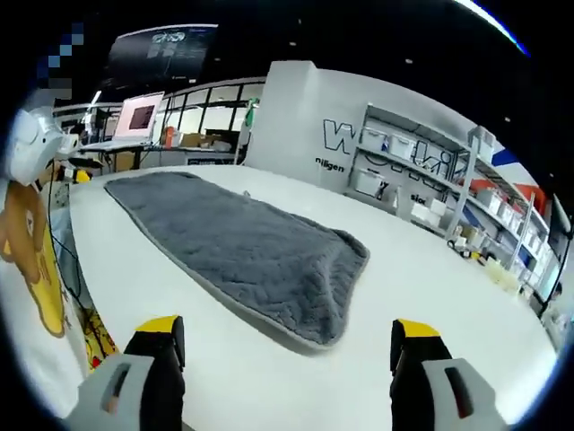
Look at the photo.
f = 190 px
**Which sits in front relative to the camera, the spot at pixel 375,197 or the back wall seen at 291,121? Reply in plain English.**
Checking the spot at pixel 375,197 against the back wall seen at 291,121, the one with less depth is the spot at pixel 375,197.

**Distance of the spot at pixel 370,197 from camera < 150 centimetres? (Y/N)**
N.

**Okay, how far behind the spot at pixel 280,363 does the spot at pixel 298,272 sit? Reply in plain English.**
How much farther the spot at pixel 298,272 is than the spot at pixel 280,363 from the camera: 11.2 centimetres.

**The spot at pixel 399,339 — depth? Reply in plain English.**
The estimated depth of the spot at pixel 399,339 from the camera is 7.7 centimetres.

**I'm trying to figure out if the spot at pixel 169,284 or the spot at pixel 324,277 is closer to the camera. Which? Reply in plain English.**
Between the spot at pixel 169,284 and the spot at pixel 324,277, the lens is nearest to the spot at pixel 169,284.

